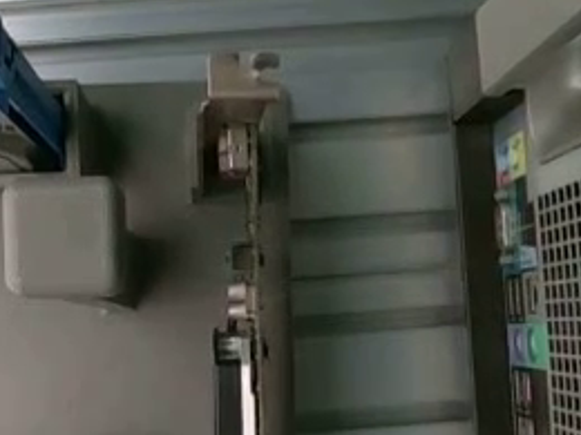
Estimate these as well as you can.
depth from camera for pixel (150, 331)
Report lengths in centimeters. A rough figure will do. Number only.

35

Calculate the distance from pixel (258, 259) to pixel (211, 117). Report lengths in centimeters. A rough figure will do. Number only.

5

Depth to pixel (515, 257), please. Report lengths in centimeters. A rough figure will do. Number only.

34

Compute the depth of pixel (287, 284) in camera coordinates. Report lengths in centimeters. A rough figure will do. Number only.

36

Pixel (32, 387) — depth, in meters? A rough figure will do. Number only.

0.34

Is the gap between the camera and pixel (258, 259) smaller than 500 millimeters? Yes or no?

Yes

